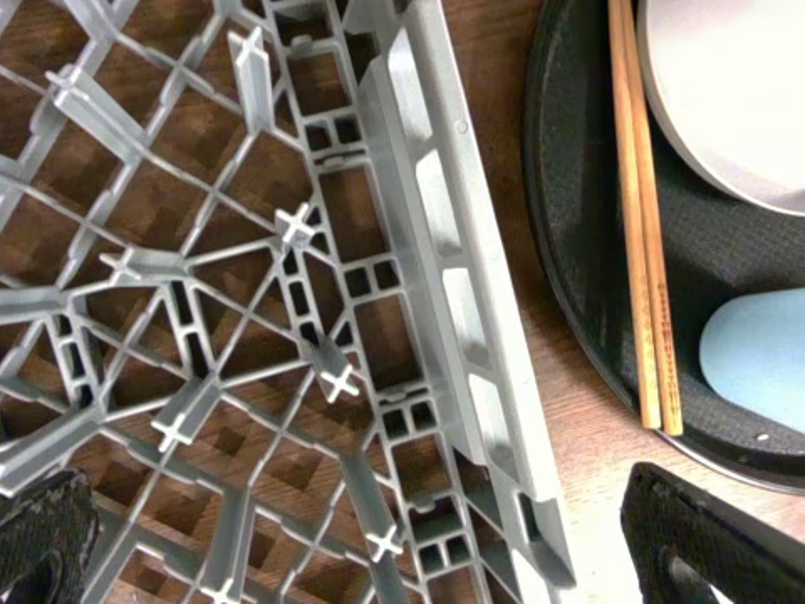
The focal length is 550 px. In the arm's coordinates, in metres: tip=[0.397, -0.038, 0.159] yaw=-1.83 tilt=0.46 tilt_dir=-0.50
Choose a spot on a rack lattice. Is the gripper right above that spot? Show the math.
Rack lattice: at (161, 302)
Going straight down, the gripper lands at: (324, 381)
Gap right in the image ≈ -0.072 m
Gap up in the image ≈ 0.031 m
Image right, in the arm's axes = (cos(yaw), sin(yaw)) = (cos(-1.83), sin(-1.83)) = (-0.256, -0.967)
Image up, in the arm's axes = (-sin(yaw), cos(yaw)) = (0.967, -0.256)
Move = gap right * image right + gap up * image up = -0.072 * (-0.256, -0.967) + 0.031 * (0.967, -0.256) = (0.048, 0.062) m
Target = tip + move = (0.397, -0.038) + (0.048, 0.062) = (0.445, 0.024) m
Distance to move = sqrt(0.048^2 + 0.062^2) = 0.078 m
Lined up (within 0.02 m)? 0.078 >= 0.02, so no
